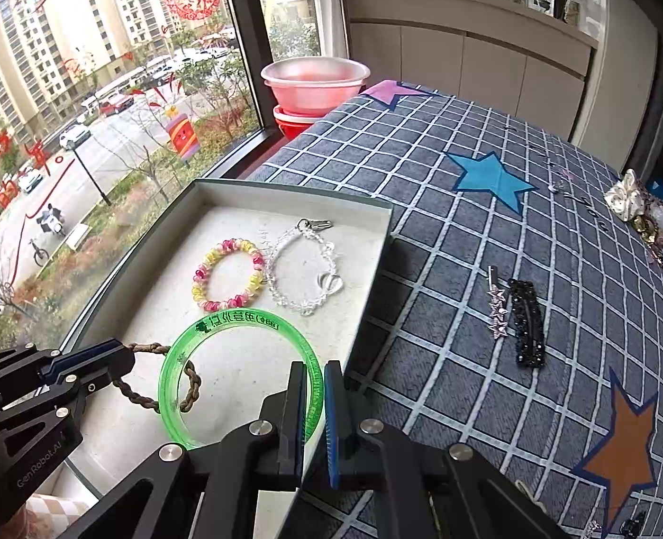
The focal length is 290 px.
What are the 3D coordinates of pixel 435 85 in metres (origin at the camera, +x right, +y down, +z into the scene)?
(0.502, -0.885, 1.128)

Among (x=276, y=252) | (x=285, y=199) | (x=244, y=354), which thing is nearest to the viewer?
(x=244, y=354)

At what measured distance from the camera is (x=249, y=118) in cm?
111.1

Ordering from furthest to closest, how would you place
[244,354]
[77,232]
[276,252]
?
[77,232]
[276,252]
[244,354]

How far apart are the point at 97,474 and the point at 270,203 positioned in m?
0.291

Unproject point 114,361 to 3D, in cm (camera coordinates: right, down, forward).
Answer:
(-13.0, 5.2, 13.3)

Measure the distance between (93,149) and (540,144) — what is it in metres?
1.041

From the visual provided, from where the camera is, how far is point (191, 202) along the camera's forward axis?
275 millimetres

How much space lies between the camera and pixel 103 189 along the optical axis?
2.119 ft

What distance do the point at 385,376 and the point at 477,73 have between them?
1390 millimetres

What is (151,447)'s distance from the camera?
150 millimetres

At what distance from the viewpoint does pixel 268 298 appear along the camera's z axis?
0.716ft

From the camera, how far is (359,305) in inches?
8.40

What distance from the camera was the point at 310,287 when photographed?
0.223 meters

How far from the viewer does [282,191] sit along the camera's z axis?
260 mm

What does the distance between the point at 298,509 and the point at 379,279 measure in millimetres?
177

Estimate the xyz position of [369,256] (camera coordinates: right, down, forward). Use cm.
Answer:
(3.1, -1.1, 24.1)

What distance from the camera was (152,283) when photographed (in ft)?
0.775

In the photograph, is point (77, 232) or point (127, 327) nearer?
point (127, 327)

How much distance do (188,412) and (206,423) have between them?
15mm

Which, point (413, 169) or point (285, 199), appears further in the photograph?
point (413, 169)

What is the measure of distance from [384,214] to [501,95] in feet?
4.233
